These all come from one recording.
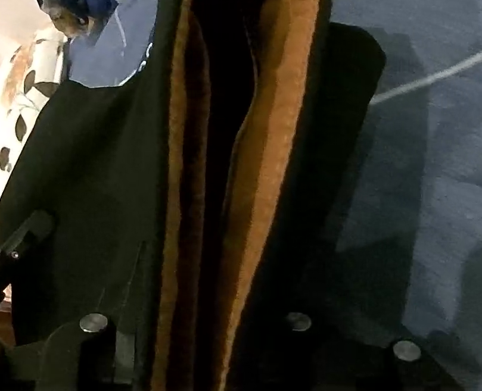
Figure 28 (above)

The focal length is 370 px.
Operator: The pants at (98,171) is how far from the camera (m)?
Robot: 0.239
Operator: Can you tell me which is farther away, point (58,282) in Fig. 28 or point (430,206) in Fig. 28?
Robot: point (58,282) in Fig. 28
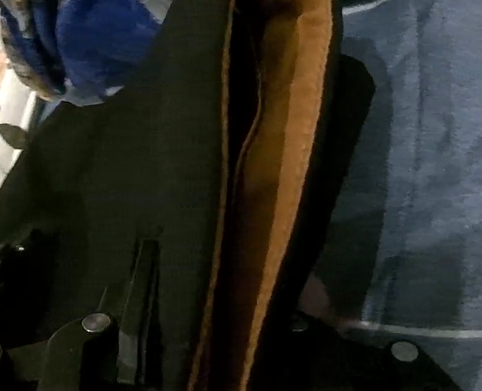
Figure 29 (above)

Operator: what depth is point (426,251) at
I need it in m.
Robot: 0.099
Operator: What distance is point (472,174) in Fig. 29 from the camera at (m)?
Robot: 0.094
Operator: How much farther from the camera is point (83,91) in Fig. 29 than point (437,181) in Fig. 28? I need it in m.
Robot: 0.170
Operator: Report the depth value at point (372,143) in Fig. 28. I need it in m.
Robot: 0.130
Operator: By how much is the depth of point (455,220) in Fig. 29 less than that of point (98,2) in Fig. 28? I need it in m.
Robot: 0.303
